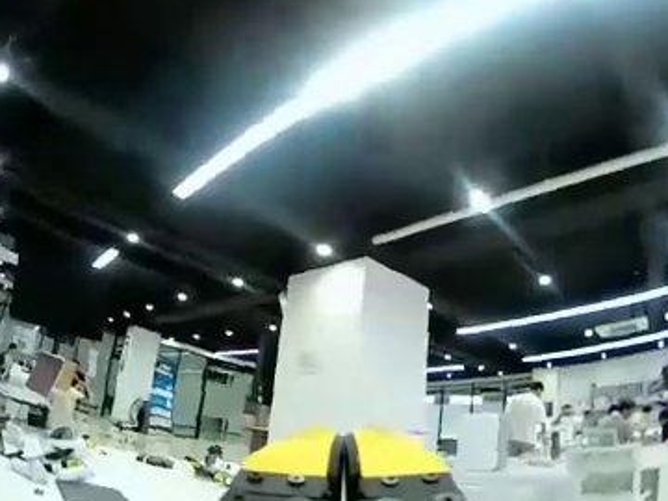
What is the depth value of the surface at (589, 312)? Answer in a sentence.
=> In camera coordinates, the surface at (589, 312) has a depth of 4.64 m.
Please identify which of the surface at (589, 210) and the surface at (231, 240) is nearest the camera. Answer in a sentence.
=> Of the surface at (231, 240) and the surface at (589, 210), the one nearer the lens is the surface at (589, 210).
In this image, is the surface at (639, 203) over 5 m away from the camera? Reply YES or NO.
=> NO.
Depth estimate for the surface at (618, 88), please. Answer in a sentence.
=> The estimated depth of the surface at (618, 88) from the camera is 1.84 m.
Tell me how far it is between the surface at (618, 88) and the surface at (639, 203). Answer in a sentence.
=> The distance from the surface at (618, 88) to the surface at (639, 203) is 1.43 m.
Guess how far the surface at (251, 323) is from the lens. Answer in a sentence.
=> Seen from the camera, the surface at (251, 323) lies at a depth of 5.27 m.
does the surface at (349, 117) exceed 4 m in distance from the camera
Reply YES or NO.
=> NO.
